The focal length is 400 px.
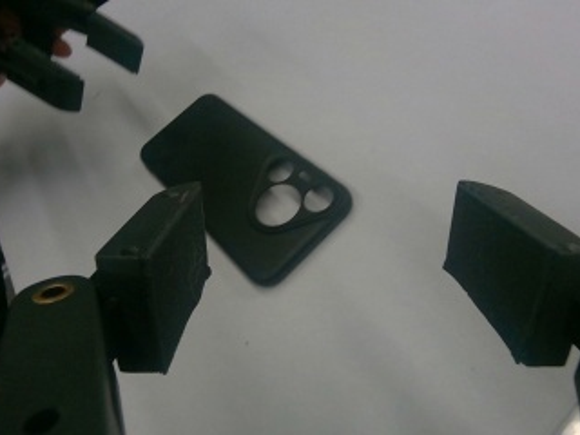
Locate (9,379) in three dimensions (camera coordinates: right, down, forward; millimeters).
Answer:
(-38, 22, 54)

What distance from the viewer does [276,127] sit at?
286 mm

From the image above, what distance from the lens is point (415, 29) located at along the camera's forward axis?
294 mm

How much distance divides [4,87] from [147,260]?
49.6 cm

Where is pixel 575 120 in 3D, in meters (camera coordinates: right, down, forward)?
(0.162, -0.055, 0.218)

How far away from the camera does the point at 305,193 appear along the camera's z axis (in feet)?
0.776

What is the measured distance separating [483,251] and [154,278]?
0.070 meters

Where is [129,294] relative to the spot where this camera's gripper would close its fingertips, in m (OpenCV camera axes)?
(-0.041, 0.008, -0.039)

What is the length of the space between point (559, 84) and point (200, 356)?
0.265 meters

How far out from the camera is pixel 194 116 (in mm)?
303

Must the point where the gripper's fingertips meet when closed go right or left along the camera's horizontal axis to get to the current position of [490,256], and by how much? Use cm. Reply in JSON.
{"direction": "right", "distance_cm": 3.2}

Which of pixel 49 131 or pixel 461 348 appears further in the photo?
pixel 49 131

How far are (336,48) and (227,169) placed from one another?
0.136m

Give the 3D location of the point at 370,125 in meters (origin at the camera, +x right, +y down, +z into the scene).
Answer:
(0.054, -0.061, 0.261)

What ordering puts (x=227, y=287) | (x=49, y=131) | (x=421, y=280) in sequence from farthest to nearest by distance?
(x=49, y=131) → (x=227, y=287) → (x=421, y=280)

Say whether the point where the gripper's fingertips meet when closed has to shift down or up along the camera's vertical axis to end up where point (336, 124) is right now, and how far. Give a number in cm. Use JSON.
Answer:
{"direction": "up", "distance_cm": 7.1}

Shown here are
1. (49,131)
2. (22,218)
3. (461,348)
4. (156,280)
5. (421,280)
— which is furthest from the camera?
(49,131)

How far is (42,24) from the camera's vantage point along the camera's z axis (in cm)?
26.5

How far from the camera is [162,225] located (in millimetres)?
82

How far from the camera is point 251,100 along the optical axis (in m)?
0.309

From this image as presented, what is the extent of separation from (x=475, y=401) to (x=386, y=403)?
3.8cm

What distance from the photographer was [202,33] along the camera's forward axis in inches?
14.80

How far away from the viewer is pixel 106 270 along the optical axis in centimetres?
7.2

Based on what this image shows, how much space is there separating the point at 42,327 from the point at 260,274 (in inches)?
6.26

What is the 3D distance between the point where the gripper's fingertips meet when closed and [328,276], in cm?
11.0

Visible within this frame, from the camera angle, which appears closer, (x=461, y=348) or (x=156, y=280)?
(x=156, y=280)

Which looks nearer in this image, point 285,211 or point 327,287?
point 327,287
